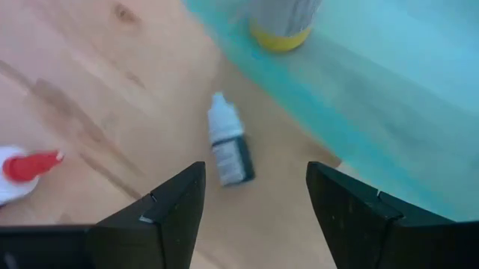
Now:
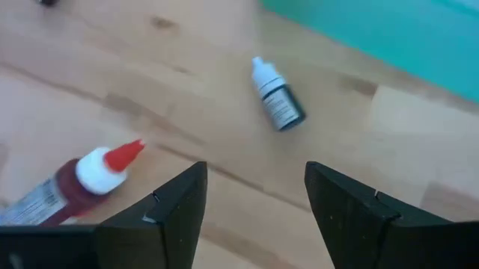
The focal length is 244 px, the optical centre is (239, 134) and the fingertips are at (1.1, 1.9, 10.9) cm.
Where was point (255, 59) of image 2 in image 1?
[217, 96]
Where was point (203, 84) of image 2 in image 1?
[153, 103]
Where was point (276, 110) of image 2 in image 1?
[223, 162]
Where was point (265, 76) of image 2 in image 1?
[222, 119]
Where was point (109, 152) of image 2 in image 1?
[15, 157]
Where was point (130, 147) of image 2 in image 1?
[43, 158]
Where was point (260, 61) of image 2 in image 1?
[222, 99]
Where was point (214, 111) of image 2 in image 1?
[158, 137]
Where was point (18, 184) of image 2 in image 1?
out of view
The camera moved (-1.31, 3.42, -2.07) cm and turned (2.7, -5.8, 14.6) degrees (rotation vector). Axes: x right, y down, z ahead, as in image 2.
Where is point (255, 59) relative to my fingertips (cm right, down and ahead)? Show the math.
Match in image 1: (217, 96)
Lens distortion: small
With the camera's turn undone = (217, 96) rotated by (-2.7, 5.8, -14.6) degrees = (234, 111)
Shift in y = 111 - 59 = 52 px
Pixels from centre = 111 - 134 = -23 px
Depth = (focal length * move down - pixels from centre * move ahead) / shift = (244 * 3.42 - (-23) * (-2.07)) / 52 = (834.48 - 47.61) / 52 = 786.87 / 52 = 15.1 cm
Right of the camera = (x - centre x) * depth / focal length = (255 - 239) * 15.1 / 244 = 1.0 cm
Down from the camera = (y - centre y) * depth / focal length = (59 - 134) * 15.1 / 244 = -4.6 cm
Offset = (right, down, depth) - fingertips = (1.0, -4.6, 15.1) - (1.1, 1.9, 10.9) = (-0.1, -6.5, 4.2) cm
If I closed now, would that point be between the fingertips? no
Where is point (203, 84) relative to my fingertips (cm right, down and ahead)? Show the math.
Match in image 1: (153, 103)
Lens distortion: small
With the camera's turn undone = (153, 103) rotated by (-2.7, 5.8, -14.6) degrees = (176, 134)
Shift in y = 134 - 84 = 50 px
Pixels from centre = 134 - 134 = 0 px
Depth = (focal length * move down - pixels from centre * move ahead) / shift = (244 * 3.42 - 0 * (-2.07)) / 50 = (834.48 - 0) / 50 = 834.48 / 50 = 16.7 cm
Right of the camera = (x - centre x) * depth / focal length = (203 - 239) * 16.7 / 244 = -2.5 cm
Down from the camera = (y - centre y) * depth / focal length = (84 - 134) * 16.7 / 244 = -3.4 cm
Offset = (right, down, depth) - fingertips = (-2.5, -3.4, 16.7) - (1.1, 1.9, 10.9) = (-3.6, -5.3, 5.8) cm
If I closed now, would that point be between the fingertips? no
